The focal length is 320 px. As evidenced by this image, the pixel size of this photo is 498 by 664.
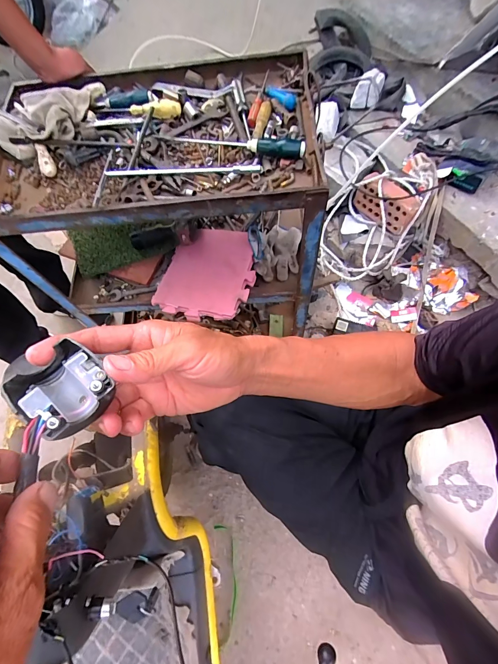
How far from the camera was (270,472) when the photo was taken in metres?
0.463

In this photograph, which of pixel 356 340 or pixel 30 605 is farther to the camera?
pixel 356 340

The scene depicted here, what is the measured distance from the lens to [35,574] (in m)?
0.143

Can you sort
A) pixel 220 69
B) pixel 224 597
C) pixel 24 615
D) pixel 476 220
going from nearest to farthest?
1. pixel 24 615
2. pixel 220 69
3. pixel 224 597
4. pixel 476 220

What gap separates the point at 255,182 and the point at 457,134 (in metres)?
1.033

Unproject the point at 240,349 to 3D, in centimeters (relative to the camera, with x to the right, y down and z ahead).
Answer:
(-0.7, 1.8, 27.7)

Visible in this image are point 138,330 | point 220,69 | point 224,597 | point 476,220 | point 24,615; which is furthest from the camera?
point 476,220

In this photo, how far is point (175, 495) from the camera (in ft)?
3.199

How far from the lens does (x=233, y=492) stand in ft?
3.226

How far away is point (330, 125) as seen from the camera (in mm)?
1242

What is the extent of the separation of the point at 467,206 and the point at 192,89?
3.174 feet

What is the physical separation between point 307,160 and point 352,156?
30.66 inches

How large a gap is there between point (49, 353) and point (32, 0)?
213.6cm

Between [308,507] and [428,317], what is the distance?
968 mm

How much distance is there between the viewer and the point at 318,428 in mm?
516

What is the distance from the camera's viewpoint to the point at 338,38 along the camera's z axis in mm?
1333

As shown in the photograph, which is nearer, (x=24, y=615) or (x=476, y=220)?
(x=24, y=615)

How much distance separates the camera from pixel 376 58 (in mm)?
1325

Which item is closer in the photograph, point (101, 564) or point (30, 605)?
point (30, 605)

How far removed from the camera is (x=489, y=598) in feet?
0.701

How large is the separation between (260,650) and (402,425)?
852 mm

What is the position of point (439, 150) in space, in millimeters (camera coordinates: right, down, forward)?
(688, -641, 1201)

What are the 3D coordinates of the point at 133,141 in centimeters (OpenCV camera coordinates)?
(-22.3, -36.1, 64.5)
